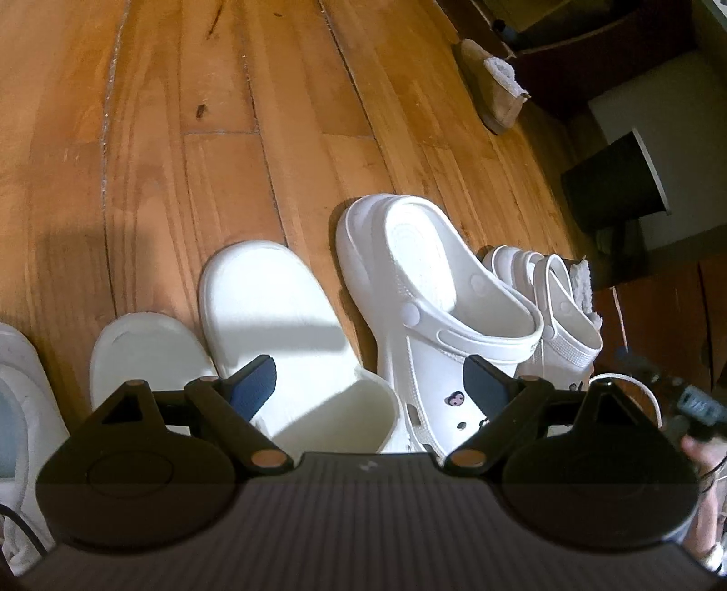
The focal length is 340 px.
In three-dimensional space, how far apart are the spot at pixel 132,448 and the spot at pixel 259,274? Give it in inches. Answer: ~6.7 inches.
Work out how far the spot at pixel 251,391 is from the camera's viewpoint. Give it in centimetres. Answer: ~11.5 centimetres.
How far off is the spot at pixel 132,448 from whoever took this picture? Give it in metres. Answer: ~0.056 metres.
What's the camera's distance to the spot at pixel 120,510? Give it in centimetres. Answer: ~3.9 centimetres.
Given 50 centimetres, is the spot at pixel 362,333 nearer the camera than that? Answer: Yes.
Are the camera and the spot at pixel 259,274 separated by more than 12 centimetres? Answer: Yes.
